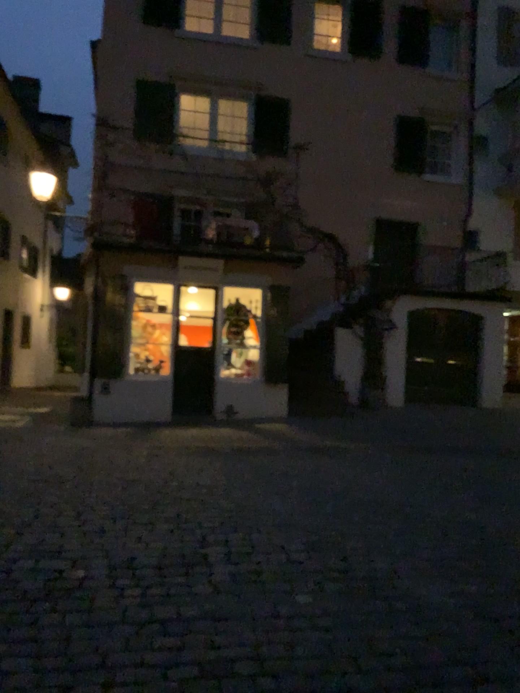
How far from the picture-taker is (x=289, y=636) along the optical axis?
2613mm

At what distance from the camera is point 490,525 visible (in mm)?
4258

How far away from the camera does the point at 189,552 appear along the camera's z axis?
3592 millimetres

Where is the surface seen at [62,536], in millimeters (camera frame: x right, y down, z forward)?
(-1303, 1307, 3857)

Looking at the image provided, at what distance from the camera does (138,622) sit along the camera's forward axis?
2682mm

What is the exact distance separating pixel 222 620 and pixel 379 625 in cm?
74

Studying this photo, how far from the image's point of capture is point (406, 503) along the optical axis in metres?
4.73

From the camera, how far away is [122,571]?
3266mm

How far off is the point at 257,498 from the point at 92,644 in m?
2.44

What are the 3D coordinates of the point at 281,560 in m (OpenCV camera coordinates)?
(0.14, 1.33, 3.49)

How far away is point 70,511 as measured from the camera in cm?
440

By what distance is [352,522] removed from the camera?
4.22m

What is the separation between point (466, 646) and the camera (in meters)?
2.56

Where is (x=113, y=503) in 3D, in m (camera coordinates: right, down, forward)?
(-1.16, 1.31, 4.64)
